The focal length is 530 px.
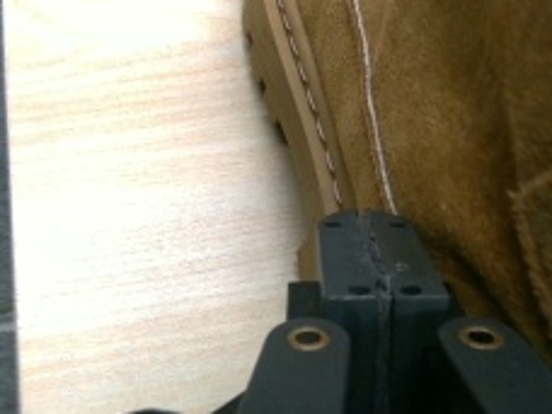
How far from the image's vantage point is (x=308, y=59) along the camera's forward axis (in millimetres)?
157

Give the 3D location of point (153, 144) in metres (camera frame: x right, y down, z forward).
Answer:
(-0.040, -0.021, 0.180)

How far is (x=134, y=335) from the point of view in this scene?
15.8 centimetres

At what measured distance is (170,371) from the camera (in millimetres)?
155

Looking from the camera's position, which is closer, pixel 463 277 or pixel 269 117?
pixel 463 277

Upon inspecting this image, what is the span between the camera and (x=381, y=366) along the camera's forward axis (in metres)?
0.080

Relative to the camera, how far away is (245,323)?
0.536ft

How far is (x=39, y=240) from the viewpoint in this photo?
0.163m

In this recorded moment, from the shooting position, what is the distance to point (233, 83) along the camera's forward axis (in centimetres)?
19.3

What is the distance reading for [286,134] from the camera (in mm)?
173

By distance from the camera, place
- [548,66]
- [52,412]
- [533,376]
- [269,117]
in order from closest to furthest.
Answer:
[533,376]
[548,66]
[52,412]
[269,117]

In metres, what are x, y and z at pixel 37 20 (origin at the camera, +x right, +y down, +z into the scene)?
(-0.082, -0.065, 0.189)

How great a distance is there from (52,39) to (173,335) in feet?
0.362

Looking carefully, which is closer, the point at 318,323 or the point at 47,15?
the point at 318,323

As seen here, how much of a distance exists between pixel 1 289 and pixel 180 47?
66.6cm

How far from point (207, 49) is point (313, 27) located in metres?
0.055

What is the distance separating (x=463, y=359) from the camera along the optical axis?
0.064 m

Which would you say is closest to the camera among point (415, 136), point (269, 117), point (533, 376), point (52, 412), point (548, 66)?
point (533, 376)

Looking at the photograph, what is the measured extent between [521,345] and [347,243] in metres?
0.036

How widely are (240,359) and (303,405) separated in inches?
4.16

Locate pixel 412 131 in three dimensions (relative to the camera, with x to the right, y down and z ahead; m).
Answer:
(0.033, -0.018, 0.124)

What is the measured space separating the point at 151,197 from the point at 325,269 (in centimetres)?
10.0

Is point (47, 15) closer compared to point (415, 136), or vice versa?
point (415, 136)
